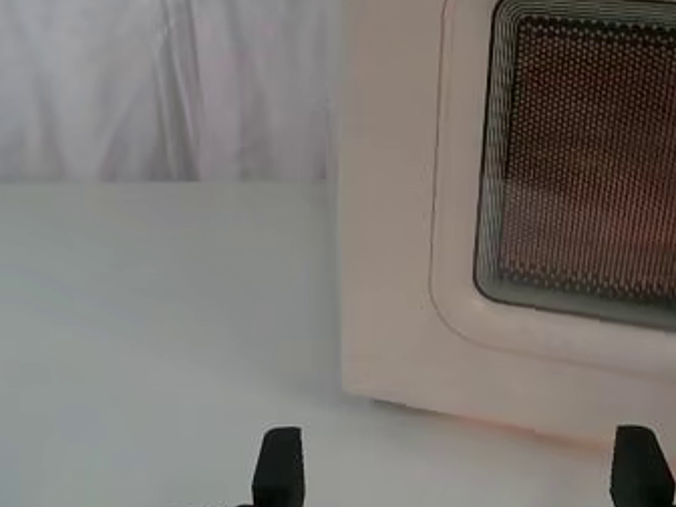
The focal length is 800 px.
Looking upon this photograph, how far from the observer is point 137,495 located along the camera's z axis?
0.34 m

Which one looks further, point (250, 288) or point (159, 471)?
point (250, 288)

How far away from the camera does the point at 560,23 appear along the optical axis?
11.17 inches

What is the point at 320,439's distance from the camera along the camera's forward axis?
369 millimetres

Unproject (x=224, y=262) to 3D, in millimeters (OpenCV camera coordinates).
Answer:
(-72, 5, 521)

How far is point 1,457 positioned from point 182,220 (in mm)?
239

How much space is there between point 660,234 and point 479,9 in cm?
11.7

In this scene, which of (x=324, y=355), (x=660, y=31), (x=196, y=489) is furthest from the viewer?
(x=324, y=355)

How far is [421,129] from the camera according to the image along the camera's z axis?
304mm

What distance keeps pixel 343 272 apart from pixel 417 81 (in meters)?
0.09

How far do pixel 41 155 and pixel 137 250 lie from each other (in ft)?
0.67

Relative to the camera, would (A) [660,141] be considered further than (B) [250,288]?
No

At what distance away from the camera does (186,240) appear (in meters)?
0.55

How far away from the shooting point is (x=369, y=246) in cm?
32.7

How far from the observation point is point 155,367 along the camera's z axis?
424 mm

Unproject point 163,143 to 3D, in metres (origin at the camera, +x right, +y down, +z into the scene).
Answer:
(-0.146, -0.094, 0.685)

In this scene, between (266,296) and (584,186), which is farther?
(266,296)

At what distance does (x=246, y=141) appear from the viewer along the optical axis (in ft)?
2.26

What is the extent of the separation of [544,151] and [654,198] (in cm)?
4.8

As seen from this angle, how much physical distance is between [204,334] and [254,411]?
2.93 inches

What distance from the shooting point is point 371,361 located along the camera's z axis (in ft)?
1.17

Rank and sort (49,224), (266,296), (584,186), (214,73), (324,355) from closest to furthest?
(584,186), (324,355), (266,296), (49,224), (214,73)

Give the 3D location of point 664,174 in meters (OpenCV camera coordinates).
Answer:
(0.128, -0.031, 0.300)
